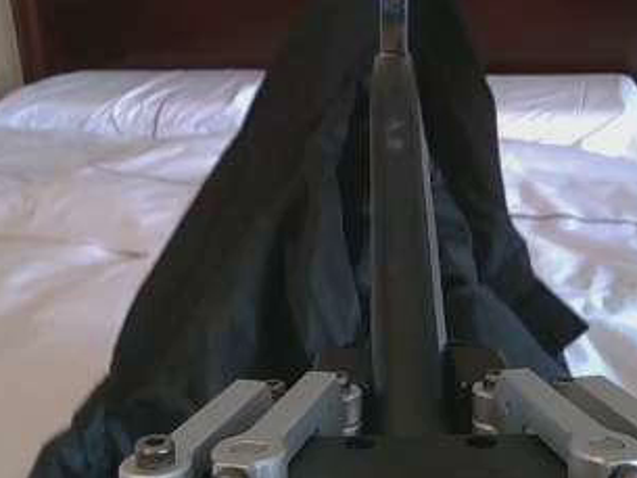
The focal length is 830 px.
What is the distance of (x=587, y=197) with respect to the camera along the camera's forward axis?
1115 millimetres

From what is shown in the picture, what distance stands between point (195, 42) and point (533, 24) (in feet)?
2.987

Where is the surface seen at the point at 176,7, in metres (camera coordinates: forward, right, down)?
(2.205, -0.382, -0.628)

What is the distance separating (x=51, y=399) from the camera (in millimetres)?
835

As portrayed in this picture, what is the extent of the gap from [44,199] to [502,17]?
1132 millimetres

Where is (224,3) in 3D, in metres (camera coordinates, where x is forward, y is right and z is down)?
(2.146, -0.246, -0.623)

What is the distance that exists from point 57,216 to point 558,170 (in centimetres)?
75.4

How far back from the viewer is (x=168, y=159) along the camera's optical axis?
1.400 meters

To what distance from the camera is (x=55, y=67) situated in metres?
2.426

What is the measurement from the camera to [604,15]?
5.887ft

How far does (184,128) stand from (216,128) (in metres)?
0.081

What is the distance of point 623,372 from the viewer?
799 mm

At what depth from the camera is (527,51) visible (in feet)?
6.189

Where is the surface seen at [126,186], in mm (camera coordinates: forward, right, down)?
(1289, -295, -82)

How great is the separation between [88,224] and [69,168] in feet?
0.770

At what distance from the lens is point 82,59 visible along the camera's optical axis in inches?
93.98

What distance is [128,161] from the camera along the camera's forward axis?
139.7cm
